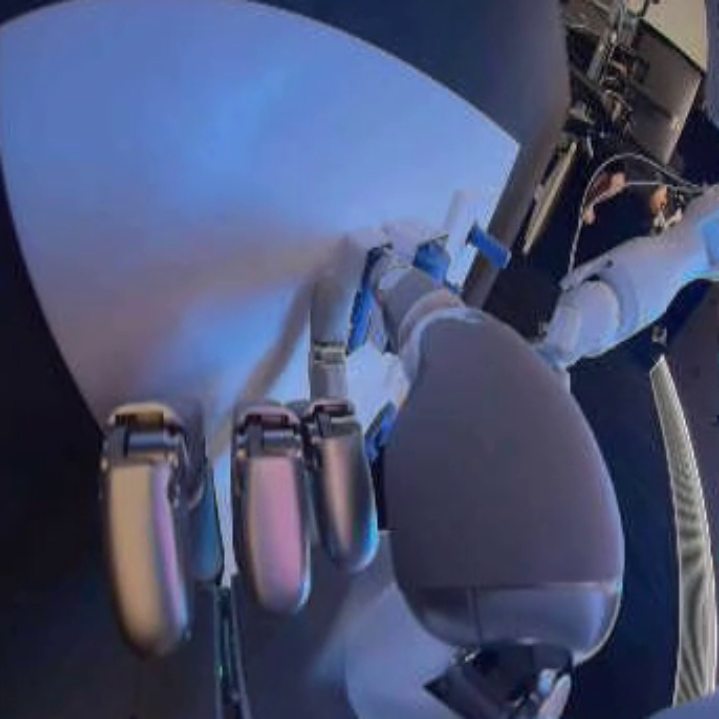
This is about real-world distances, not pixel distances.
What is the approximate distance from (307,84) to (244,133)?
24 mm

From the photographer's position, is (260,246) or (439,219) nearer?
(260,246)

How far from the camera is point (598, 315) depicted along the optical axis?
0.321 meters

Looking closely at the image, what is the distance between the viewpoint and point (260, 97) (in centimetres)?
6.4

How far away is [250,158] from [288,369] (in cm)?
8.7

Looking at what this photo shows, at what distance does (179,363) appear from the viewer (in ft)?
0.287

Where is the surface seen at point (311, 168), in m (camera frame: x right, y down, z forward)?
(-0.018, -0.054, 0.092)

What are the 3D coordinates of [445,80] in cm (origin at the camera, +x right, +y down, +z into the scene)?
(4.3, -11.6, 11.5)

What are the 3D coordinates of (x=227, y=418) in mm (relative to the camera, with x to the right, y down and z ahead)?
(-62, 21, 122)

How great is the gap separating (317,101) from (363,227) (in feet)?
0.191

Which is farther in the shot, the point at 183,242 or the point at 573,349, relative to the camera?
the point at 573,349

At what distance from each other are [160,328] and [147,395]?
2.1cm

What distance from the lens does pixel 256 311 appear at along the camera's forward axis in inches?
4.19

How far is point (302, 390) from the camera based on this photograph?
16.3 centimetres

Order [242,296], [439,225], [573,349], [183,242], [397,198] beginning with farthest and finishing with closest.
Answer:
1. [573,349]
2. [439,225]
3. [397,198]
4. [242,296]
5. [183,242]

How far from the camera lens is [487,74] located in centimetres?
13.9

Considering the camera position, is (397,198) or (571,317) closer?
(397,198)

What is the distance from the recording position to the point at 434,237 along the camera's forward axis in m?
0.153

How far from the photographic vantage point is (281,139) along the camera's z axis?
7.7cm

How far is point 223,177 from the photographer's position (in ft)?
0.227

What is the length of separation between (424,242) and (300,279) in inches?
2.78

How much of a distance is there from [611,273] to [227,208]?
50.2 cm

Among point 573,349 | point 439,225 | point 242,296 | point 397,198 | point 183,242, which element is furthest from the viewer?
point 573,349
